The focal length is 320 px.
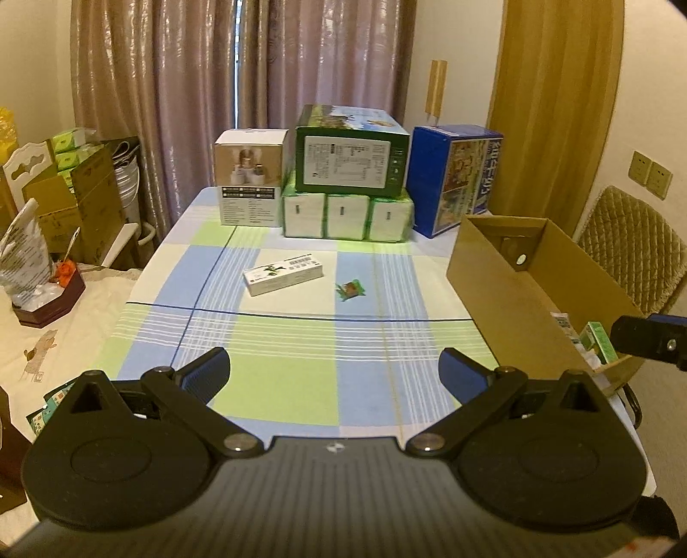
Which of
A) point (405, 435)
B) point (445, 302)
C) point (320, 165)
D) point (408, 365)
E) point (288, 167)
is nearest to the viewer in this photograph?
point (405, 435)

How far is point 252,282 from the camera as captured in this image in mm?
485

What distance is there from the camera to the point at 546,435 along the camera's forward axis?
0.05m

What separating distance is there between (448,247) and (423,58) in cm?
97.1

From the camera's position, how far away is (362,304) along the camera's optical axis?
503mm

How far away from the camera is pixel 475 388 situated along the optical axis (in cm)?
10.2

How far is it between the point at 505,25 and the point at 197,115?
4.603 feet

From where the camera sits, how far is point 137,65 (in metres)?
1.11

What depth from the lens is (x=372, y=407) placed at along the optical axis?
35.8 centimetres

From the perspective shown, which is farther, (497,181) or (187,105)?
(187,105)

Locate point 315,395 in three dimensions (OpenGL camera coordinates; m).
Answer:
(-0.024, -0.148, -0.367)

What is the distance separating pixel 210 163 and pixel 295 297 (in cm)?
131.8

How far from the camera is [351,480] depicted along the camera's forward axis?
0.164 feet

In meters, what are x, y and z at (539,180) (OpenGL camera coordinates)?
(0.637, 0.286, -0.822)

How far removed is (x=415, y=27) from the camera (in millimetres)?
1136

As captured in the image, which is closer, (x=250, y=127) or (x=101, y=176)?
(x=101, y=176)

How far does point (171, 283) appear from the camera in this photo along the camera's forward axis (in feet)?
1.65

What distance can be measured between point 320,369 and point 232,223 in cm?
39.7

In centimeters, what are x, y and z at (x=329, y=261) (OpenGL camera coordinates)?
(-1.0, 2.1, -58.8)

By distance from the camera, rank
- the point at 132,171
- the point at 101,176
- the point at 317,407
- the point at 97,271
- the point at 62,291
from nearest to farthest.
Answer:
the point at 317,407
the point at 62,291
the point at 97,271
the point at 101,176
the point at 132,171

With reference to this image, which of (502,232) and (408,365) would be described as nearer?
(408,365)

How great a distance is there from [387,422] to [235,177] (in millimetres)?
510

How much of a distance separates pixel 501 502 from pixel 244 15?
1.64 metres
